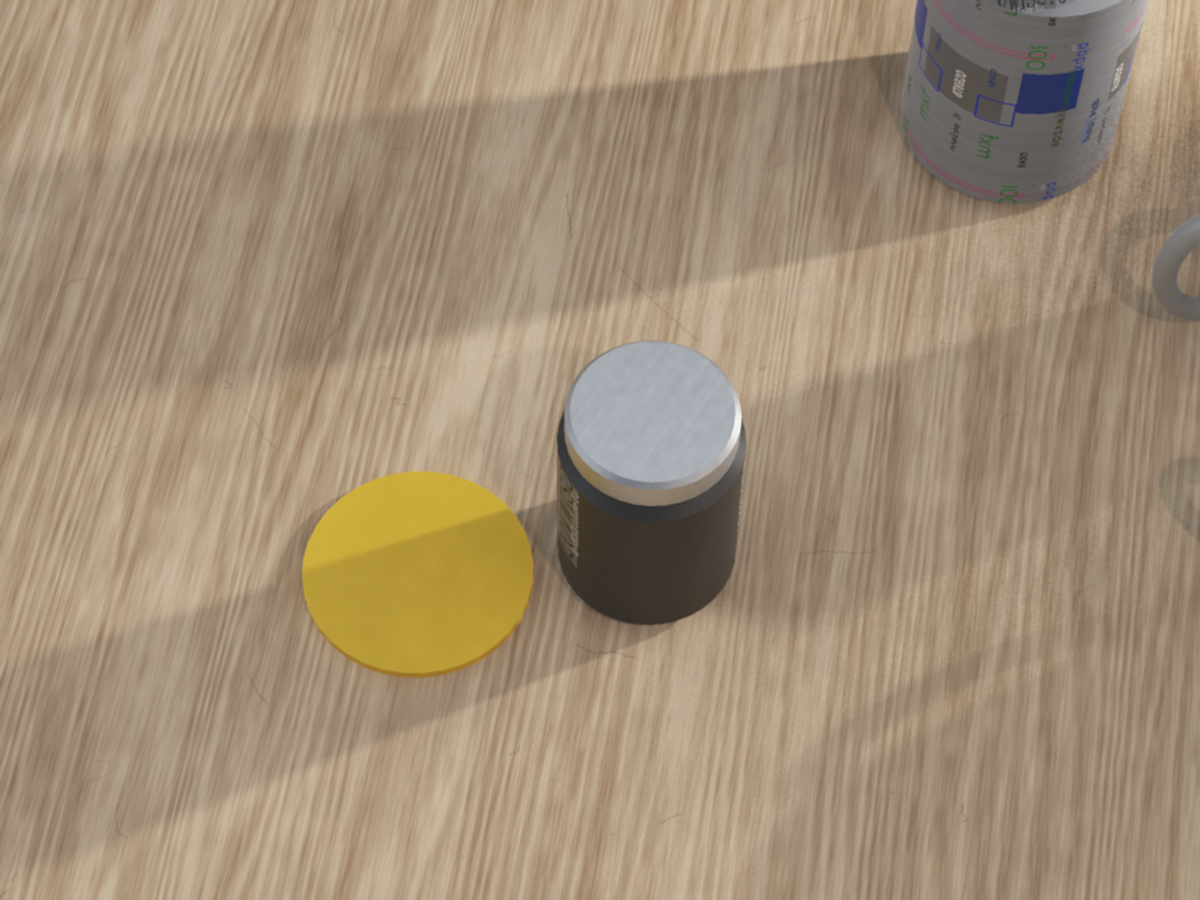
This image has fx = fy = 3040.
What depth does the camera see the coaster at [417, 574] at?
A. 314 centimeters
B. 191 centimeters
C. 116 centimeters
D. 70 centimeters
C. 116 centimeters
How far back from the lens is the jar at [649, 482]?
A. 106 centimeters
B. 197 centimeters
A. 106 centimeters
How far away does the point at [538, 203] sit from the point where this was shot?
A. 289 centimeters
B. 190 centimeters
C. 83 centimeters
D. 125 centimeters
D. 125 centimeters
What's the distance to the point at [422, 616] from the camera position?
A. 37 centimeters
B. 65 centimeters
C. 115 centimeters
D. 21 centimeters
C. 115 centimeters
Please estimate how far the jar at [649, 482] lies from the point at [857, 390].
A. 5 centimeters
B. 9 centimeters
C. 32 centimeters
D. 17 centimeters
D. 17 centimeters
